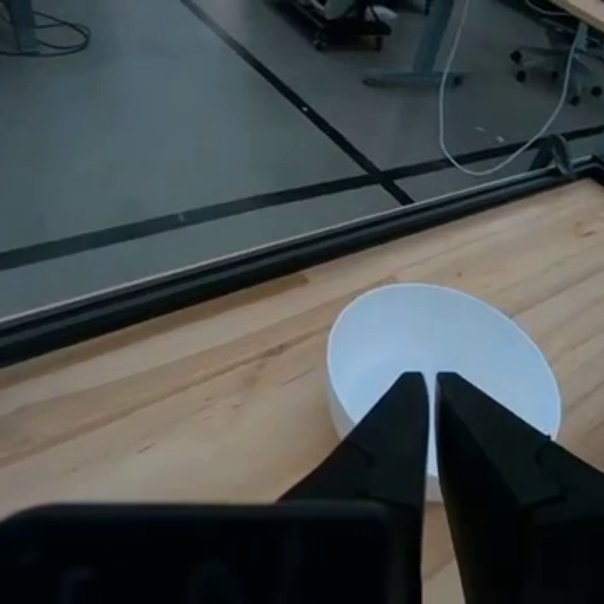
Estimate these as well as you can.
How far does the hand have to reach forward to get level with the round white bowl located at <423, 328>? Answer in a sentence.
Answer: The approach-axis offset between the TCP and the round white bowl located at <423, 328> is 28.2 cm.
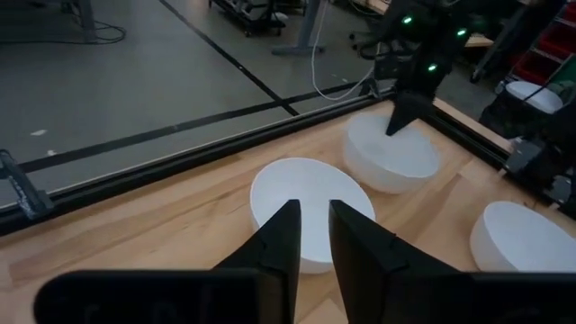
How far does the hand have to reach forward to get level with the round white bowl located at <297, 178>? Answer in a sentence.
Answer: The approach-axis offset between the TCP and the round white bowl located at <297, 178> is 28.0 cm.
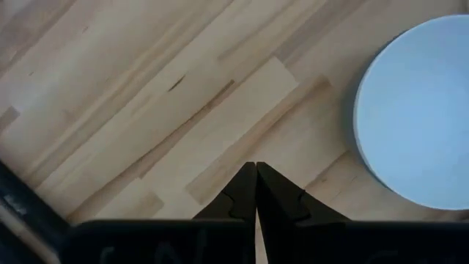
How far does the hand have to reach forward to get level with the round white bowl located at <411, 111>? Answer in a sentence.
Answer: The approach-axis offset between the TCP and the round white bowl is 10.6 cm.
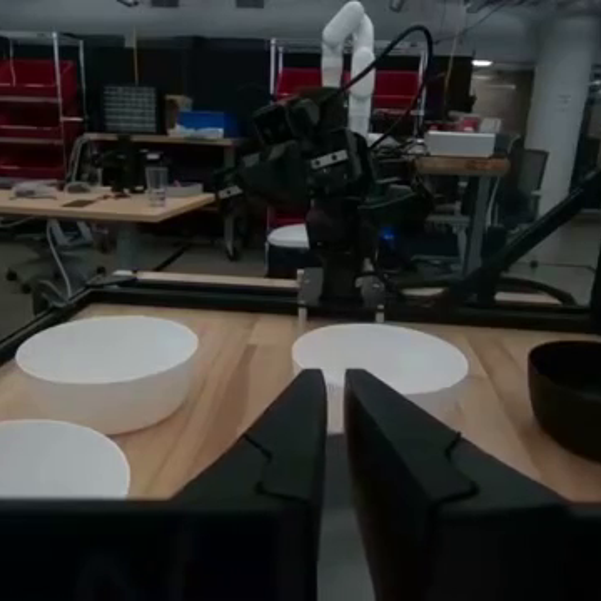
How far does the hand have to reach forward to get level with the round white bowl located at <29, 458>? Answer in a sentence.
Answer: The approach-axis offset between the TCP and the round white bowl located at <29, 458> is 19.5 cm.
